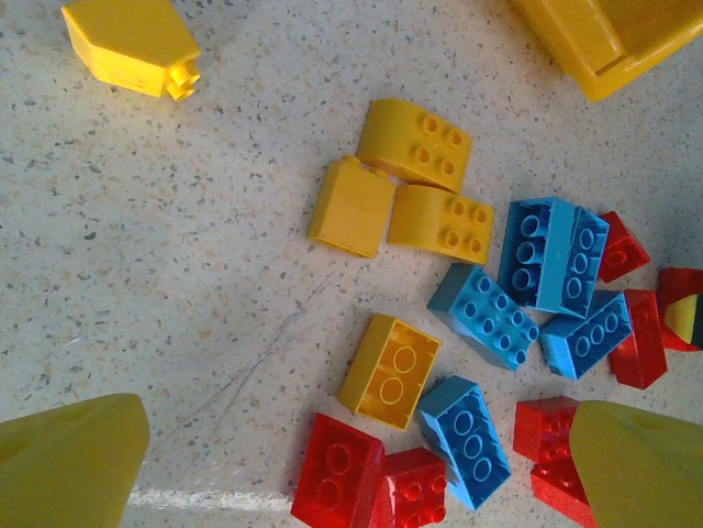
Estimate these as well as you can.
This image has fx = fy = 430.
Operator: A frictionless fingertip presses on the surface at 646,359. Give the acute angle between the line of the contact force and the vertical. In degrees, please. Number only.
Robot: 1
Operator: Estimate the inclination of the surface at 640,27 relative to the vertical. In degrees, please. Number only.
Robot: 10
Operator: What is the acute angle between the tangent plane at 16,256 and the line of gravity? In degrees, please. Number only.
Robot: 90
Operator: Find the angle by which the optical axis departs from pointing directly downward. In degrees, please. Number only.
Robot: 27
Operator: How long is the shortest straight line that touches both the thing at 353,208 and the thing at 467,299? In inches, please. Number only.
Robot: 2
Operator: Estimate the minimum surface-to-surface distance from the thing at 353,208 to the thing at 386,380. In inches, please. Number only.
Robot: 1
